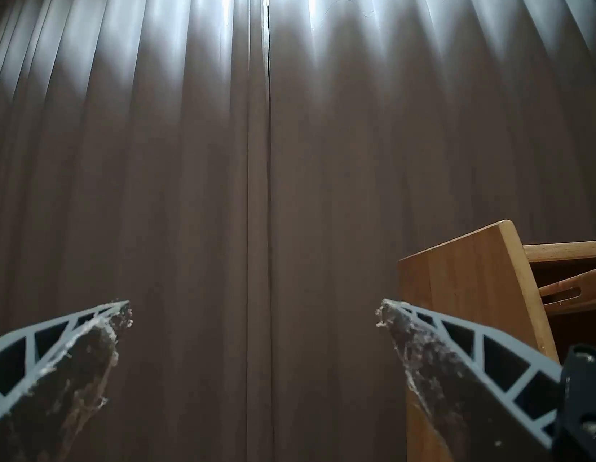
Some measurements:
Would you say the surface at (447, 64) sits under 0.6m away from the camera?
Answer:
no
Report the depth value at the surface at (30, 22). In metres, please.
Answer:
1.63m
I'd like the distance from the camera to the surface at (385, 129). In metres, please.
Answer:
1.28m
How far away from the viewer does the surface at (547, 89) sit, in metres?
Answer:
1.25m
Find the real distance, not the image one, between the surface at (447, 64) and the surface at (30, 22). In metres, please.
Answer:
2.22m
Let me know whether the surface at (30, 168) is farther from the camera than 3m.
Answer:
no
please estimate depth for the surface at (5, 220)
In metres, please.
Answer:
1.30m
